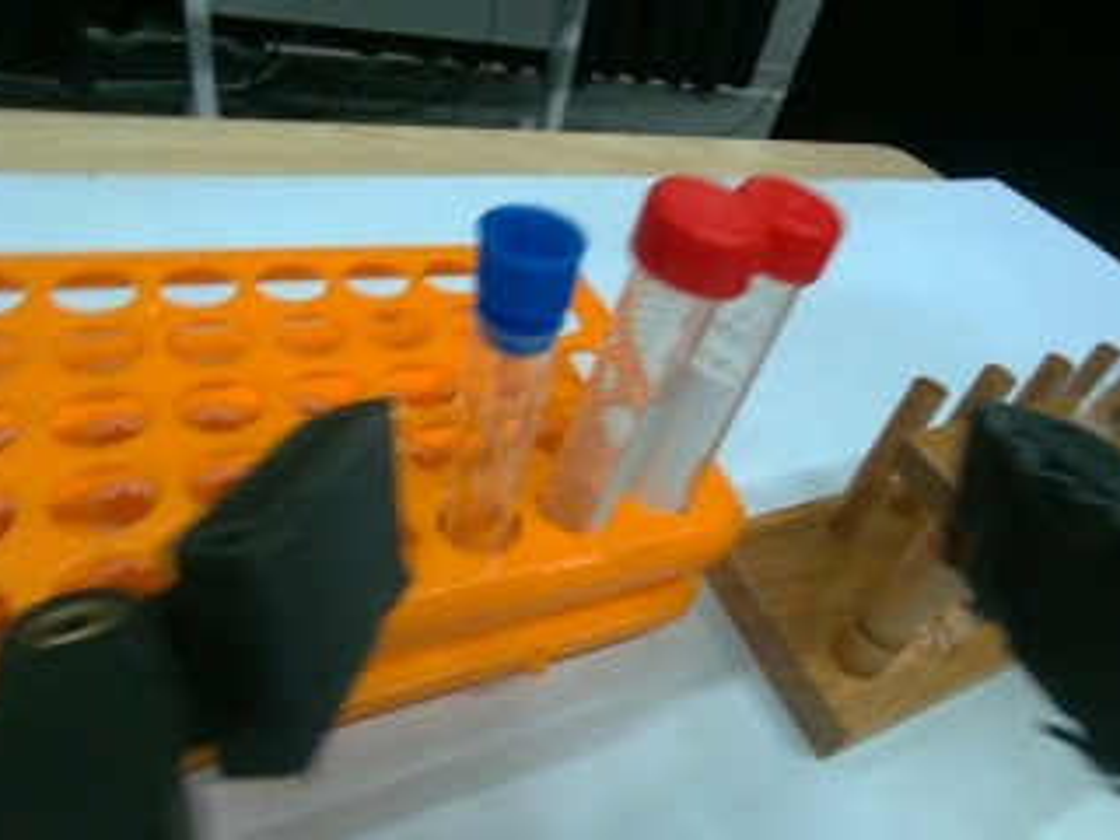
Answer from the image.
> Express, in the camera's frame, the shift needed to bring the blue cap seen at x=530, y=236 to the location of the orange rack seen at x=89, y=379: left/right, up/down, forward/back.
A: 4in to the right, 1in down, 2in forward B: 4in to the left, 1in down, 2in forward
B: 4in to the left, 1in down, 2in forward
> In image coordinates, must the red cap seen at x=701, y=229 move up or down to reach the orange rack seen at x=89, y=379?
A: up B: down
B: down
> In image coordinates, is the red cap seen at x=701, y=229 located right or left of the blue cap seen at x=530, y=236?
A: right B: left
A: right
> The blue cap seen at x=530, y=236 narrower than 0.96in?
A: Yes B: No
A: Yes
